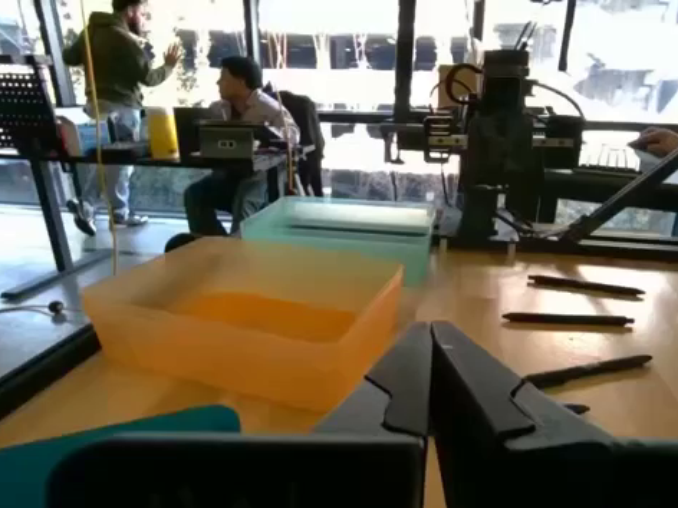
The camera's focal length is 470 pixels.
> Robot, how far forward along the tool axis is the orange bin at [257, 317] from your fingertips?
approx. 0.373 m
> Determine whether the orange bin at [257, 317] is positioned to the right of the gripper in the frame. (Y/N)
N
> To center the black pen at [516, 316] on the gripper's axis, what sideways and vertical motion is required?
right 0.136 m; down 0.185 m
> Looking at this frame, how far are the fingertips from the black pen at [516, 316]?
approx. 0.449 m
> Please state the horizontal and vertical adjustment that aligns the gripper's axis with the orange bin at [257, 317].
left 0.158 m; down 0.180 m
